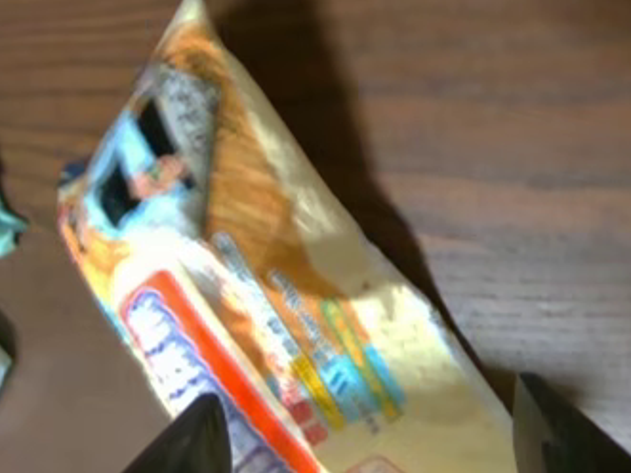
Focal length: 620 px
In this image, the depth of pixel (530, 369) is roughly 7.9 inches.
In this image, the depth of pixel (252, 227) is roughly 7.2 inches.
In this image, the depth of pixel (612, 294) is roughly 7.2 inches.
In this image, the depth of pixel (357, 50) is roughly 8.0 inches.
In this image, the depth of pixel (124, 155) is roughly 7.3 inches.
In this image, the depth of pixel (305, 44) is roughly 8.3 inches.
